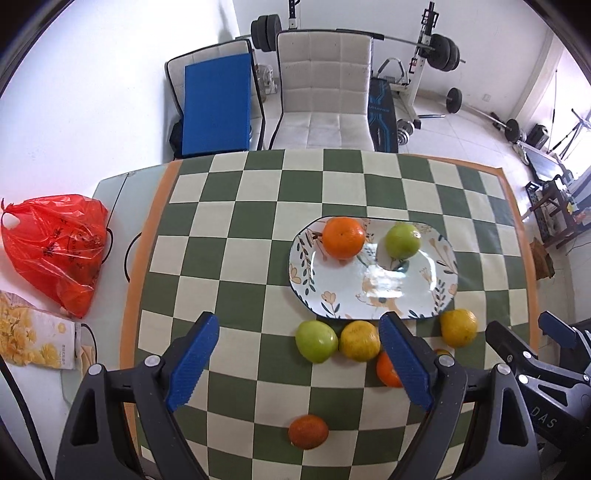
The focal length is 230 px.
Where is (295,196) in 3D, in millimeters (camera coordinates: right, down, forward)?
(-3, -96, 395)

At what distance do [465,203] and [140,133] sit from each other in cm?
106.0

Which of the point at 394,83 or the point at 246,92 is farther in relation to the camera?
the point at 394,83

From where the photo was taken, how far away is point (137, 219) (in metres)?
0.410

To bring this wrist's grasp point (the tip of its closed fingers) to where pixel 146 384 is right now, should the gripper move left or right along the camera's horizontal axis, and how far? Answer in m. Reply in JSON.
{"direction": "left", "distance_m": 0.054}

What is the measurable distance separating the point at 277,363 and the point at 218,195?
1.035 ft

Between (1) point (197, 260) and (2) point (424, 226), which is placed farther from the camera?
(1) point (197, 260)

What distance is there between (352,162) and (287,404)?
1.449ft

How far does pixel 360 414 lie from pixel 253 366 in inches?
6.99

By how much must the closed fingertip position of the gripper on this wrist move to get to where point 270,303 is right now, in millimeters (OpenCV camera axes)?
(-41, 44, 201)

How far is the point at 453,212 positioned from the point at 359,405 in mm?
385

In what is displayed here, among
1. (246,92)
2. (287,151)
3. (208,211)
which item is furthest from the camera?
(246,92)

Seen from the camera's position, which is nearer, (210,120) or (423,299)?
(423,299)

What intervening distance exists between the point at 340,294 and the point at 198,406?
29.3 centimetres

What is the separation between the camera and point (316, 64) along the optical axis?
699 millimetres

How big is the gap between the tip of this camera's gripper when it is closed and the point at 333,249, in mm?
190

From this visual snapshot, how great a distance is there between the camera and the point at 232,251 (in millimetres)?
366

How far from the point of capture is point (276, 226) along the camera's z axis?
376 mm

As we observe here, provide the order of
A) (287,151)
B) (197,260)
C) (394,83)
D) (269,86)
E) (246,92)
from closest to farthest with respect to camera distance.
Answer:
(197,260) → (287,151) → (246,92) → (394,83) → (269,86)

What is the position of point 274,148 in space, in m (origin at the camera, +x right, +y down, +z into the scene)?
(-0.092, -0.404, 0.824)

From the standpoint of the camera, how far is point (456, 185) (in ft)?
1.275

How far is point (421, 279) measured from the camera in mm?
320

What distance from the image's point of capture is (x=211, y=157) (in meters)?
0.449

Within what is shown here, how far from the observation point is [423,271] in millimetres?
324

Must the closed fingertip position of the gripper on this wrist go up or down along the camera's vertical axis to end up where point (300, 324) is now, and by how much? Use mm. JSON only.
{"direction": "down", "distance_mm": 62}

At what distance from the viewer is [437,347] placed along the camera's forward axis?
0.287 meters

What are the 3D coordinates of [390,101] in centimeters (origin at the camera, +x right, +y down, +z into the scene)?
(67.2, -107.8, 127.6)
